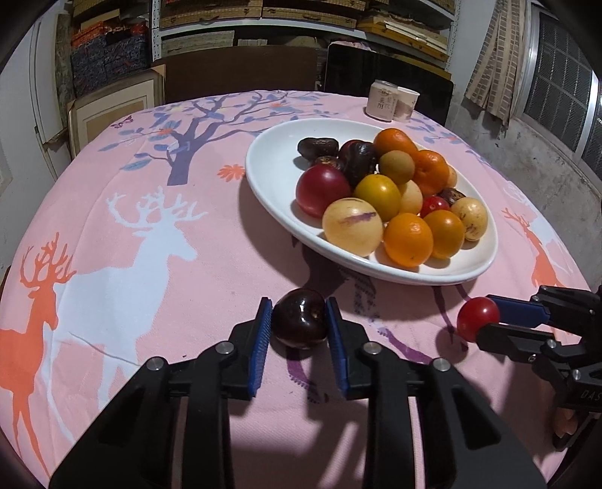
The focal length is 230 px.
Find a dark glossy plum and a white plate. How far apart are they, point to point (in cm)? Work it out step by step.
Dark glossy plum: at (299, 324), depth ≈ 10.9 cm
White plate: at (271, 177), depth ≈ 19.7 cm
Gap in the image plane ≈ 10.2 cm
Depth gap = 19.7 − 10.9 = 8.8 cm
Straight-line distance = √(gap in the image plane² + depth gap²) = √(10.2² + 8.8²) = 13.5 cm
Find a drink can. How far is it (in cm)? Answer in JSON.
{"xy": [384, 100], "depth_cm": 39.6}
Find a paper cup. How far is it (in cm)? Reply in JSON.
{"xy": [405, 104], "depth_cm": 41.7}
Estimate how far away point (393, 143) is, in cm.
16.8
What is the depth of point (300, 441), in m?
0.09
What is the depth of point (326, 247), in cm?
12.3
